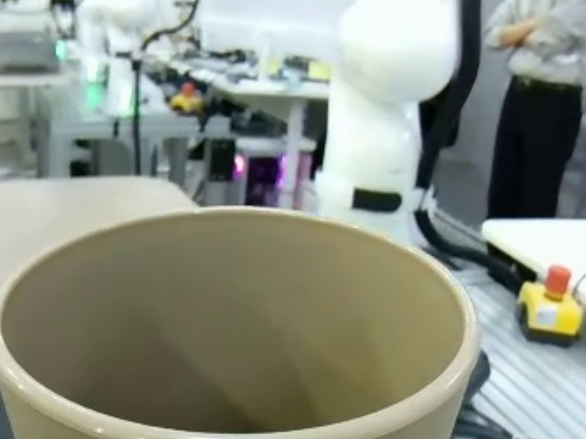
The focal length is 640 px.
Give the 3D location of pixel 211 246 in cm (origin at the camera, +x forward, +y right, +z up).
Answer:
(13.0, -1.7, -0.6)

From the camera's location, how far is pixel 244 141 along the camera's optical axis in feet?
8.934

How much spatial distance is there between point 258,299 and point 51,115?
2188 millimetres

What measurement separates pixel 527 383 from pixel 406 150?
315 mm

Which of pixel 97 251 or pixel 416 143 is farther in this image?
pixel 416 143

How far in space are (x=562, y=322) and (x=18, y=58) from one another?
1.778 metres

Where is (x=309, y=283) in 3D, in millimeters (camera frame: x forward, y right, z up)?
(132, 4, -13)

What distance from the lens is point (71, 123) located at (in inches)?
80.95

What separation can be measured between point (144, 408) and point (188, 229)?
41 millimetres

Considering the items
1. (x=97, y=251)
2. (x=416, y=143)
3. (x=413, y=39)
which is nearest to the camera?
(x=97, y=251)

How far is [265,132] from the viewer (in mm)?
2792

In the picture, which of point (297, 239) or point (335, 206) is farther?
point (335, 206)

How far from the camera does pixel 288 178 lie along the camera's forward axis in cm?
249.5

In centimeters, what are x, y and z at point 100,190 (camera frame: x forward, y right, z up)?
(72.0, -22.2, 3.7)

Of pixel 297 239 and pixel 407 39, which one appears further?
pixel 407 39

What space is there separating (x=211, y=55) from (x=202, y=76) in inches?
13.08

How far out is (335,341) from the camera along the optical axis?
0.132m

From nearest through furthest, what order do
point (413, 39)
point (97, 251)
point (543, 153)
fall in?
point (97, 251) → point (413, 39) → point (543, 153)

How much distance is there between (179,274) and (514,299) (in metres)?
0.925

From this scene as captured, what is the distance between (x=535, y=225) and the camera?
1.091 metres

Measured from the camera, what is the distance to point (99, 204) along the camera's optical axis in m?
0.675

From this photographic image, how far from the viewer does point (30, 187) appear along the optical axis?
2.308ft

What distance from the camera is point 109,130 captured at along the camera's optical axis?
6.863 ft
